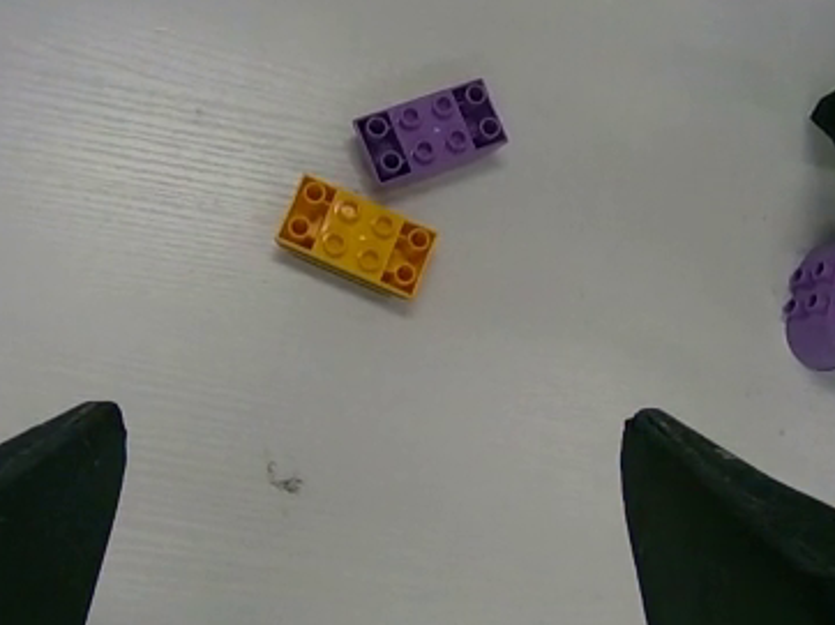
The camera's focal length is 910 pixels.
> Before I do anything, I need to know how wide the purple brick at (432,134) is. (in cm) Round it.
It's about 3 centimeters across.
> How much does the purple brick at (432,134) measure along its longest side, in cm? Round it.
Somewhere around 6 centimeters.
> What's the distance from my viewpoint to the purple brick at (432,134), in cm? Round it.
Somewhere near 39 centimeters.
